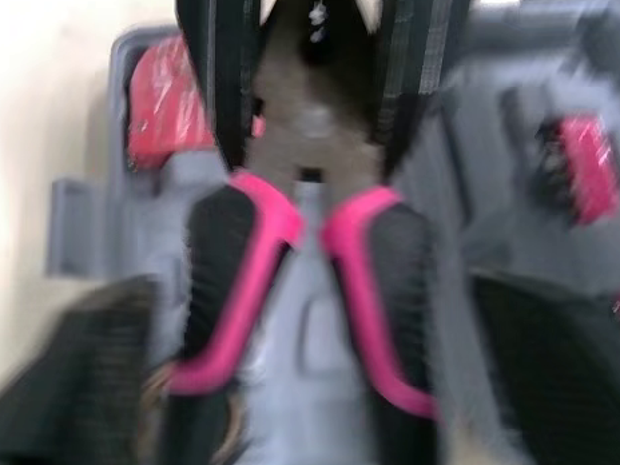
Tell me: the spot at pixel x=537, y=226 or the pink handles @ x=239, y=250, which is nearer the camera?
pink handles @ x=239, y=250
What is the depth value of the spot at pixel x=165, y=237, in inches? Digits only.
8.0
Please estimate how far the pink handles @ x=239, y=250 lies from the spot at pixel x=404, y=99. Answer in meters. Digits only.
0.042
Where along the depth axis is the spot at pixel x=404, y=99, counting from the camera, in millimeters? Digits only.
100
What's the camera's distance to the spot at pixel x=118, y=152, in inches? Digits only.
8.2
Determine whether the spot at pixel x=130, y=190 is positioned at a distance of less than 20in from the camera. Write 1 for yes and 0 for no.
1
